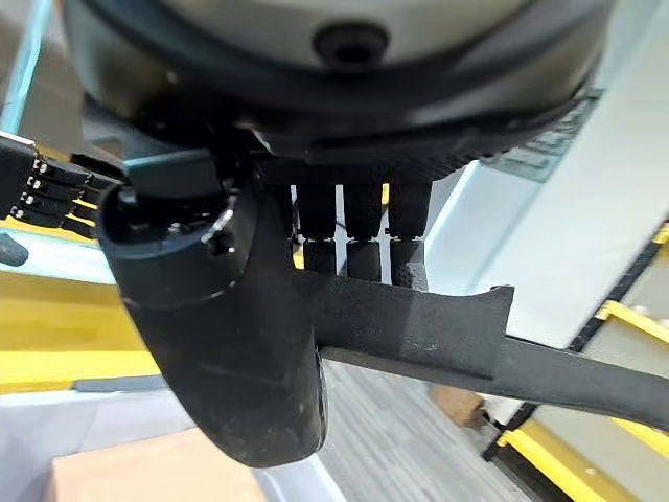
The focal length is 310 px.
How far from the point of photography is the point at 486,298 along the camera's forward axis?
0.10 metres

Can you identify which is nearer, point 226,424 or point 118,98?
point 118,98

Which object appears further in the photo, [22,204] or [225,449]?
[22,204]

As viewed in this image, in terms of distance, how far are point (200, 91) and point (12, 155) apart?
0.40 metres

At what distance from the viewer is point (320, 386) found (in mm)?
86

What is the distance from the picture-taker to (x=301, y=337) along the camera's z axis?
0.07 meters

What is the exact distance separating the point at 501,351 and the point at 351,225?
7.6 centimetres

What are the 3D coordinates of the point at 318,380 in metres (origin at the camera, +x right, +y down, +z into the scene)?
(-0.004, 0.032, 0.084)

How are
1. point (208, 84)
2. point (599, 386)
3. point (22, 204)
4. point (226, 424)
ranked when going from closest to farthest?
point (208, 84) → point (226, 424) → point (599, 386) → point (22, 204)

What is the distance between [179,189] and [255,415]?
0.05 meters

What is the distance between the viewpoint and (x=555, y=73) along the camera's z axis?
0.05 meters

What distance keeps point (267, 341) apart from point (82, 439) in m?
0.55

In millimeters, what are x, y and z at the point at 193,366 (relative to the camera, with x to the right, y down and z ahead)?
(-30, 22, 67)

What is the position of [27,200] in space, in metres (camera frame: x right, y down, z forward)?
(-0.317, -0.062, 0.324)

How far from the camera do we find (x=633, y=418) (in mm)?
117

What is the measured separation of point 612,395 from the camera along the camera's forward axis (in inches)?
4.41

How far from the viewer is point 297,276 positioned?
8.6cm

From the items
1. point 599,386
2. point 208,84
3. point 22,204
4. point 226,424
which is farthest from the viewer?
point 22,204

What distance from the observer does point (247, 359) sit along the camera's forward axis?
66 millimetres

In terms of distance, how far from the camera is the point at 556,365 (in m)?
0.11

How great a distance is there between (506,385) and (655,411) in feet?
0.23

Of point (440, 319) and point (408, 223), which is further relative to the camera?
point (408, 223)

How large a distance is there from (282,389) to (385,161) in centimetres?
5.5
